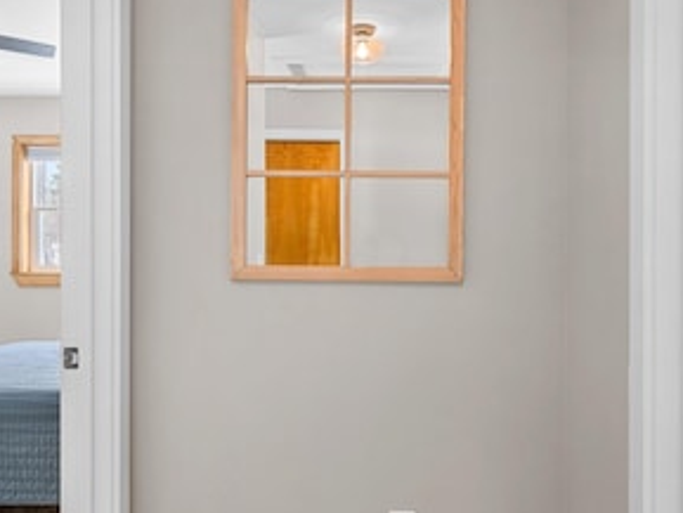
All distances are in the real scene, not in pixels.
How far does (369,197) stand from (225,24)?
0.61 meters

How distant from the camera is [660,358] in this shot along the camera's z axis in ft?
5.07

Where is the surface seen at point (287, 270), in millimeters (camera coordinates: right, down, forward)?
(-145, 37, 2157)

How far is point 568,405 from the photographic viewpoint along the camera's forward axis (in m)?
2.09

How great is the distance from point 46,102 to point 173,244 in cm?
460

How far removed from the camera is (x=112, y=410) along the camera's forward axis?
2.06m

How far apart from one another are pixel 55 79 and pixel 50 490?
3306 mm

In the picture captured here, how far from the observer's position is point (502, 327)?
7.05 ft

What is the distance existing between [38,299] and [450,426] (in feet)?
16.0

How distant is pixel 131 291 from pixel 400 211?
75 cm

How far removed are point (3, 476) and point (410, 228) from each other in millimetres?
2128

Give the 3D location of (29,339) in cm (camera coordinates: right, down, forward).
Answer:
(-242, 64, 630)

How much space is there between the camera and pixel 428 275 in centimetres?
215

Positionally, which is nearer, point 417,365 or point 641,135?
point 641,135

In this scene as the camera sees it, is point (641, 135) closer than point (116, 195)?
Yes

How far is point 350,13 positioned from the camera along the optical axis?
2.14 metres

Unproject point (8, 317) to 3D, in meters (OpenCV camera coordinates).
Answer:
(-2.60, 0.47, 6.31)

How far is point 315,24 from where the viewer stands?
2.15 metres

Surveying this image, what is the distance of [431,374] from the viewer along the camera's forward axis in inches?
85.2

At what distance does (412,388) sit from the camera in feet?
7.11
